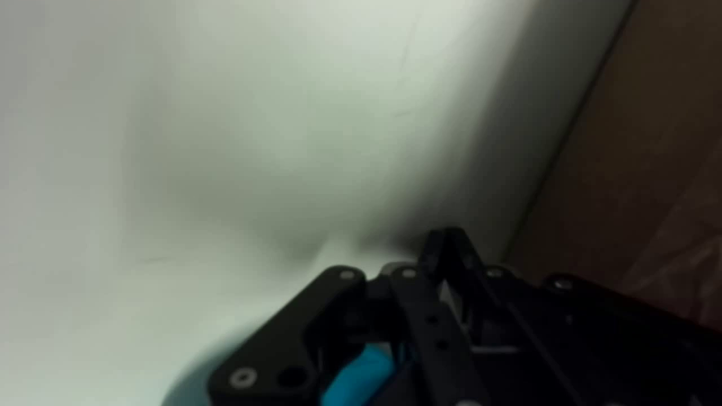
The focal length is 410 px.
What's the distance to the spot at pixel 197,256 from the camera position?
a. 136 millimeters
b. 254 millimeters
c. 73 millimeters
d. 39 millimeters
a

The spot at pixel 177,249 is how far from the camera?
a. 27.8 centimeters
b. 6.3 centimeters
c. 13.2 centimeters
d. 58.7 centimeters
c

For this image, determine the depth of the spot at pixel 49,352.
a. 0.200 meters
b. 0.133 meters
b

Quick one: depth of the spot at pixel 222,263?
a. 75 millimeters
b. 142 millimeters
b

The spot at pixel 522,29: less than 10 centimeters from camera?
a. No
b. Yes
a

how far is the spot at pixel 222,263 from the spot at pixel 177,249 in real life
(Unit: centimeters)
1.6 centimeters.

